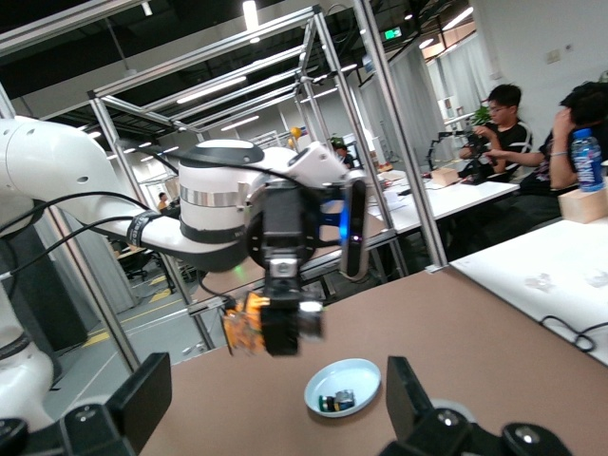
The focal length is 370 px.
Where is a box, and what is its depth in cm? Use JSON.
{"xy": [581, 206], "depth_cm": 125.6}
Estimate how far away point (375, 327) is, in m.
1.097
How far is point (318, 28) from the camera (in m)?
1.667
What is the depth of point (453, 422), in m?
0.101
